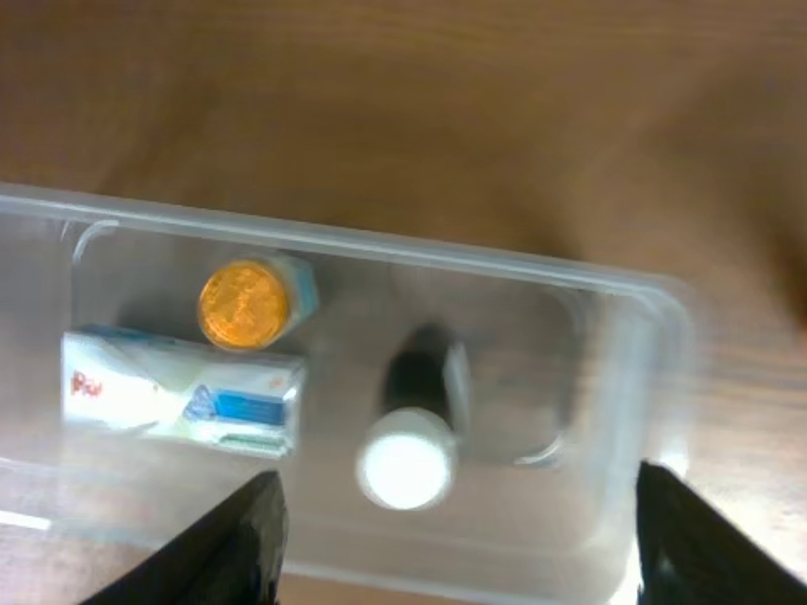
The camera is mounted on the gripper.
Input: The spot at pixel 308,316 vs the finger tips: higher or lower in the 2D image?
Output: In the 2D image, the spot at pixel 308,316 appears higher than the finger tips.
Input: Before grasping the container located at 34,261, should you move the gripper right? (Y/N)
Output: N.
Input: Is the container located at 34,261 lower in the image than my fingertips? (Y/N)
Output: N.
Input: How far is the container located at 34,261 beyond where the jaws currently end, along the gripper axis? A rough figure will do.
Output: Close to 0.21 meters.
